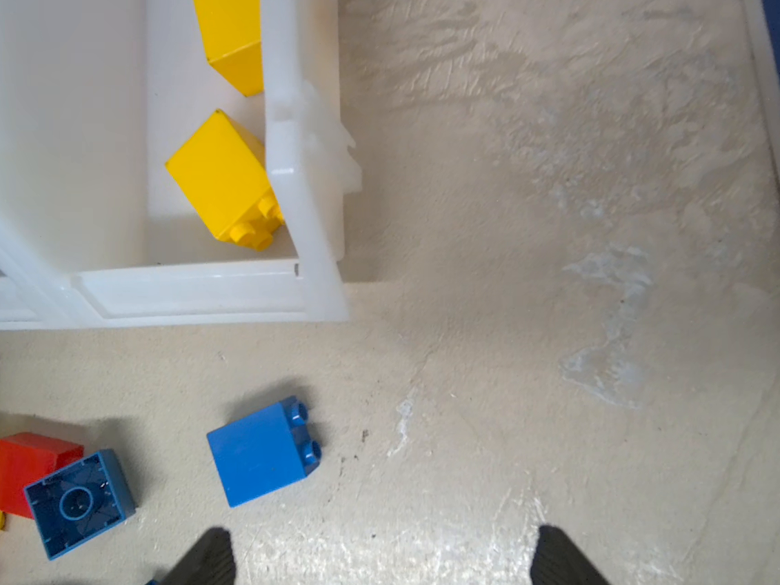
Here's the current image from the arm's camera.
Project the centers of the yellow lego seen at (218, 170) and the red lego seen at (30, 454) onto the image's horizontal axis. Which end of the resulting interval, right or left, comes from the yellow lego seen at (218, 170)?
right
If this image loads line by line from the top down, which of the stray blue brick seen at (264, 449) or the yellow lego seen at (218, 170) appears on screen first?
the yellow lego
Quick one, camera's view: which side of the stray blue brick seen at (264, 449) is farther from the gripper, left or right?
left
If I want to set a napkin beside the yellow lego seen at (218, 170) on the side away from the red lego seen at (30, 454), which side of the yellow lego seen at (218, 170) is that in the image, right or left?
right
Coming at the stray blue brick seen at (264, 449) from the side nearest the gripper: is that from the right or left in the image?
right
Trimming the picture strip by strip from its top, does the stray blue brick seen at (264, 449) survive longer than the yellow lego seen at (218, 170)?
yes
